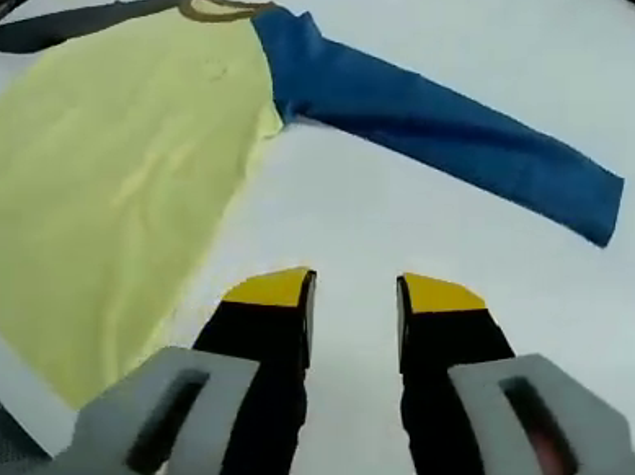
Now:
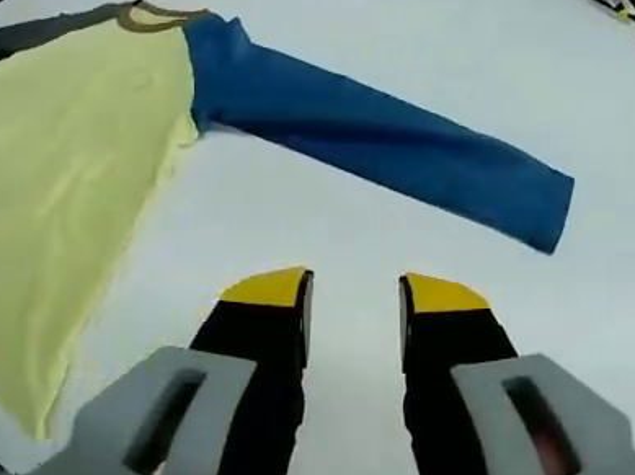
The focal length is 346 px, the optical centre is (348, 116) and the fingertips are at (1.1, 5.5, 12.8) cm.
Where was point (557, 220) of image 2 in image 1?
[610, 217]
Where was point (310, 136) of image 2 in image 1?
[392, 131]
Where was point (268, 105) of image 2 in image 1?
[349, 99]
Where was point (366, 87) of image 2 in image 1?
[438, 85]
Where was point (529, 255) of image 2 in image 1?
[586, 249]
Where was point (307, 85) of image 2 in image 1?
[384, 81]
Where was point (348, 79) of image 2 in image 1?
[421, 76]
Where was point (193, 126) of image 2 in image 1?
[277, 118]
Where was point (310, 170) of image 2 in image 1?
[395, 165]
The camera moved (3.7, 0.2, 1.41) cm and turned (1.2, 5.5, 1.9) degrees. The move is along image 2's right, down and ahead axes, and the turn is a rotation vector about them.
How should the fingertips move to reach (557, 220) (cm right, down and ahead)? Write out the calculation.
Match in image 1: (610, 217)
Lens distortion: too large to triangulate
Depth by eye ~ 21.9 cm
Right of the camera ~ 15.9 cm
Down from the camera ~ 7.9 cm
Offset = (right, down, depth) - fingertips = (15.9, 7.9, 21.9) - (1.1, 5.5, 12.8) = (14.8, 2.4, 9.1) cm
Between the fingers? no
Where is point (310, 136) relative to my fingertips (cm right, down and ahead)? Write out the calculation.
Match in image 1: (392, 131)
Lens distortion: small
Corrected for the turn = (392, 131) rotated by (-1.2, -5.5, -1.9) degrees = (359, 137)
Parallax in x = 359 - 310 = 49 px
Pixels from centre = 359 - 348 = 11 px
Depth = (focal length * move right - pixels from centre * move ahead) / parallax = (346 * 3.7 - 11 * 1.41) / 49 = (1280.2 - 15.51) / 49 = 1264.69 / 49 = 25.8 cm
Right of the camera = (x - centre x) * depth / focal length = (310 - 348) * 25.8 / 346 = -2.8 cm
Down from the camera = (y - centre y) * depth / focal length = (136 - 116) * 25.8 / 346 = 1.5 cm
Offset = (right, down, depth) - fingertips = (-2.8, 1.5, 25.8) - (1.1, 5.5, 12.8) = (-3.9, -4.0, 13.0) cm
Between the fingers? no
